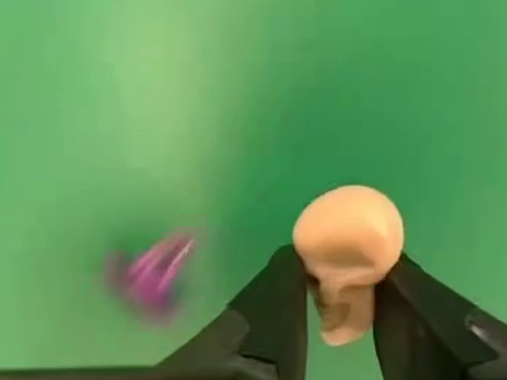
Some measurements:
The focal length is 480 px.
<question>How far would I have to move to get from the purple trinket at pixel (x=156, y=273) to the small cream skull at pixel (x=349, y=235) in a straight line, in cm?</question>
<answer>distance from the purple trinket at pixel (x=156, y=273) to the small cream skull at pixel (x=349, y=235) is roughly 5.8 cm</answer>
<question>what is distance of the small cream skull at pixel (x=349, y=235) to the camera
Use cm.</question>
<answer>Looking through the camera, the small cream skull at pixel (x=349, y=235) is about 8.9 cm away.</answer>
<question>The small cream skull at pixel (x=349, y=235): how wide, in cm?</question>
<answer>The small cream skull at pixel (x=349, y=235) has a width of 1.8 cm.</answer>
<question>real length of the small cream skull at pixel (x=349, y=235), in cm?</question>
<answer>Measured end to end, the small cream skull at pixel (x=349, y=235) is approximately 2.7 cm.</answer>
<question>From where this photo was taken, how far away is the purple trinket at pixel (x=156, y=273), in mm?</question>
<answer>Measured from the camera, the purple trinket at pixel (x=156, y=273) is 122 mm away.</answer>
